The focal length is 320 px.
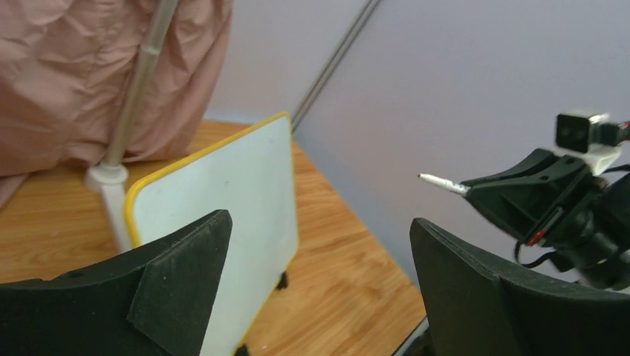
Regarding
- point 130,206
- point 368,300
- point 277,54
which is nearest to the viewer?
point 130,206

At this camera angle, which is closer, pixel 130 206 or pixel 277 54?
pixel 130 206

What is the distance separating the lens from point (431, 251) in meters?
0.119

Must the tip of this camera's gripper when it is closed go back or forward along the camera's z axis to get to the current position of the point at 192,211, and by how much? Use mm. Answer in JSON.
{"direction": "forward", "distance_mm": 171}

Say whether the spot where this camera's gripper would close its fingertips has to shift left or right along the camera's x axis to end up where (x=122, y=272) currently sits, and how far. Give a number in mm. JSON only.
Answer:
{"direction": "left", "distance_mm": 46}

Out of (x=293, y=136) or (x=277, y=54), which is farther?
(x=293, y=136)

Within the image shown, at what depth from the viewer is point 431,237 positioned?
0.392ft

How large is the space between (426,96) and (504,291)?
2.836 ft

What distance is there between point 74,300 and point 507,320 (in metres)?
0.086

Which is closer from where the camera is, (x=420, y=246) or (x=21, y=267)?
(x=420, y=246)

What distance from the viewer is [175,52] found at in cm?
45.7

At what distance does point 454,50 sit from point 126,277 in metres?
0.908

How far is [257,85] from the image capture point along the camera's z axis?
0.905 m

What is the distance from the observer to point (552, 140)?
0.704 metres

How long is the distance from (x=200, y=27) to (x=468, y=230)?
29.19 inches

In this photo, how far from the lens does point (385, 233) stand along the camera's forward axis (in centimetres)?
95.1

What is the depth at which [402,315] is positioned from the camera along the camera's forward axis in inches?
28.30

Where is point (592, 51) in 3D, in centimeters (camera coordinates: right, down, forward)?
(56.3, -26.9, 65.6)

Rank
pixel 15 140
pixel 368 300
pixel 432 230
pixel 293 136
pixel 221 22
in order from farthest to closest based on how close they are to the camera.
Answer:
pixel 293 136
pixel 368 300
pixel 221 22
pixel 15 140
pixel 432 230

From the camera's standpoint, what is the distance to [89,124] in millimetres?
434

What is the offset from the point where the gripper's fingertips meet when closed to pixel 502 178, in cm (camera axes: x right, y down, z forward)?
(18.9, -2.2, 18.1)

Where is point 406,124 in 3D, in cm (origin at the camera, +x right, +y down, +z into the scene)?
(23.9, -15.8, 89.9)

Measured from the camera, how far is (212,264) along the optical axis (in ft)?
0.409

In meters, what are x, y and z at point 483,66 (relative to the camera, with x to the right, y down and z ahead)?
(0.397, -0.281, 0.777)

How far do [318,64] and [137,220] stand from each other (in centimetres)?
85.8

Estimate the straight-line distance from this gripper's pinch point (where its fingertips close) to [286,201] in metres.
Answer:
0.418

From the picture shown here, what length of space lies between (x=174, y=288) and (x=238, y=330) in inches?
15.16
